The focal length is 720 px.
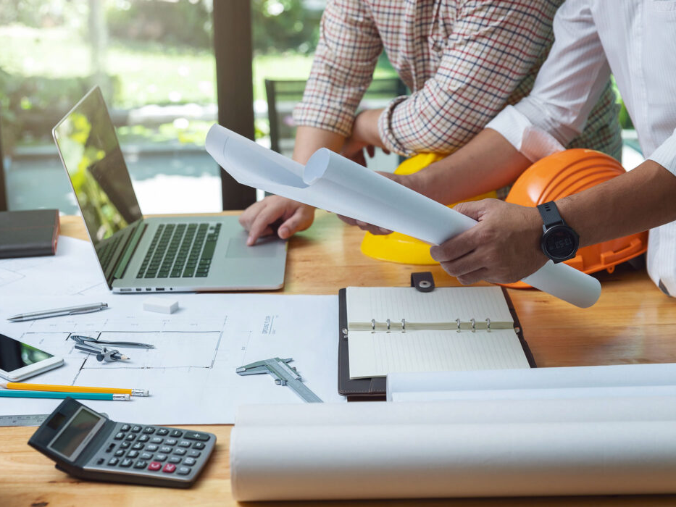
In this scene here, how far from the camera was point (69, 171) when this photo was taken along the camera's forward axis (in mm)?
1017

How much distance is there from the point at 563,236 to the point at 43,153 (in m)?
2.26

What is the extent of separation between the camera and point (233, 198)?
2.44 metres

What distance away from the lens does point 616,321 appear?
1.00 m

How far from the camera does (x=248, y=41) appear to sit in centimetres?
229

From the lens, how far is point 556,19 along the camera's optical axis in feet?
4.02

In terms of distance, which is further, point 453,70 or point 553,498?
point 453,70

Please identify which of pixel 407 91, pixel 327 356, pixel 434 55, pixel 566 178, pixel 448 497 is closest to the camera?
pixel 448 497

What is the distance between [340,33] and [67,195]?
67.2 inches

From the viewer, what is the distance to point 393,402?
2.17 ft

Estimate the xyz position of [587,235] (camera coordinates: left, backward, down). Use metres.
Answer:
(-0.31, -0.90, -0.02)

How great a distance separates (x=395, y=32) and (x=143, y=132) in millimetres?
1479

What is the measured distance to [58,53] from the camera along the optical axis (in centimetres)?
253

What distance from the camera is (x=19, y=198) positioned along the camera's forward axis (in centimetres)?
270

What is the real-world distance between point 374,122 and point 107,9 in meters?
1.43

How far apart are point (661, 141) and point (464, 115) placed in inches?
13.7

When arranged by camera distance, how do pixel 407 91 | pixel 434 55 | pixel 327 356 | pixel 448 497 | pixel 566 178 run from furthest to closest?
1. pixel 407 91
2. pixel 434 55
3. pixel 566 178
4. pixel 327 356
5. pixel 448 497

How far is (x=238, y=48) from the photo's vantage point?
90.1 inches

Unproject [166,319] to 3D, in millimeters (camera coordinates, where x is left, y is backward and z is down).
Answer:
(240, -1000, 92)

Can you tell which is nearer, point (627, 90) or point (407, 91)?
point (627, 90)

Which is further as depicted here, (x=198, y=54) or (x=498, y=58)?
(x=198, y=54)

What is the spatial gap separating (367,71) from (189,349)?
2.66 ft

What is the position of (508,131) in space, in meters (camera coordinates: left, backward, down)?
(-0.29, -1.25, -0.21)
